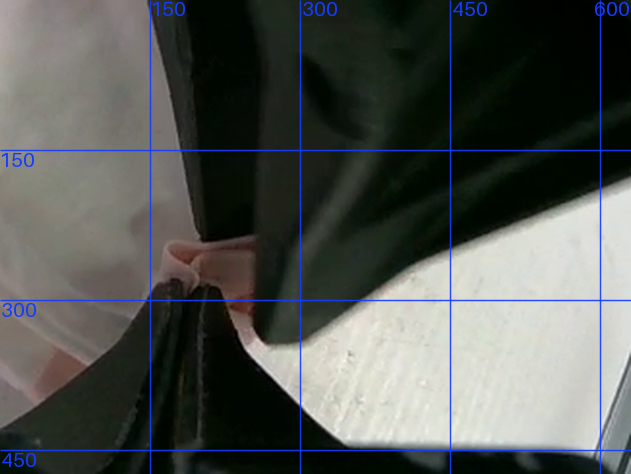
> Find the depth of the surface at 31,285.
About 14.9 centimetres.
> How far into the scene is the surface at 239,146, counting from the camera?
About 12.8 centimetres.
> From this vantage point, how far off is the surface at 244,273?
About 15.7 centimetres.
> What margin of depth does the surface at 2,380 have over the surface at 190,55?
About 4.1 centimetres.
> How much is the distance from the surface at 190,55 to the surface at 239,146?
About 2.4 centimetres.
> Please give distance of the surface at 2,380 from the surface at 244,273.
About 5.3 centimetres.
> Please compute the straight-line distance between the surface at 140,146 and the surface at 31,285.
About 3.7 centimetres.
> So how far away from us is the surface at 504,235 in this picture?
About 21.0 centimetres.
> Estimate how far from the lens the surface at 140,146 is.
About 16.1 centimetres.
